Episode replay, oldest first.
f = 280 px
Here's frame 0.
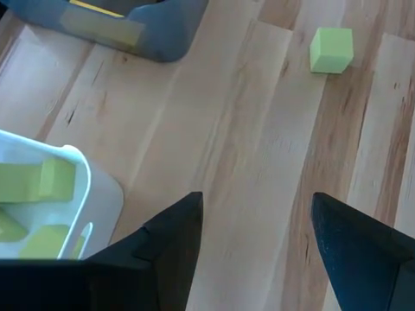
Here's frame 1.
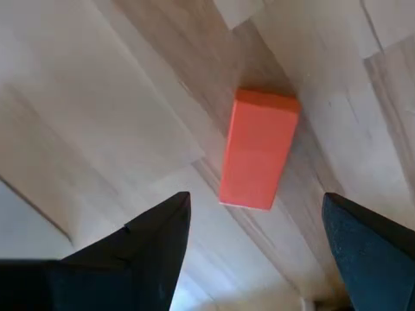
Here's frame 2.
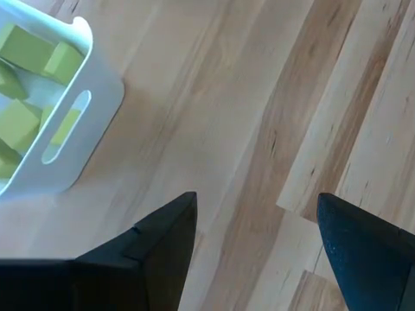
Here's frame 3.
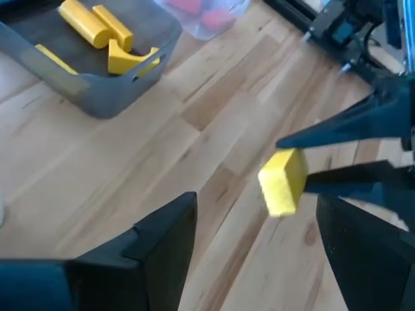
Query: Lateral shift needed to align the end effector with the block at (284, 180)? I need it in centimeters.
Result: 1.3 centimetres right
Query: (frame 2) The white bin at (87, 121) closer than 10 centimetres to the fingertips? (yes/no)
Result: No
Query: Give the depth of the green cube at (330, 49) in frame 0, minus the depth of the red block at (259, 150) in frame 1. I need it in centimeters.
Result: 11.0 centimetres
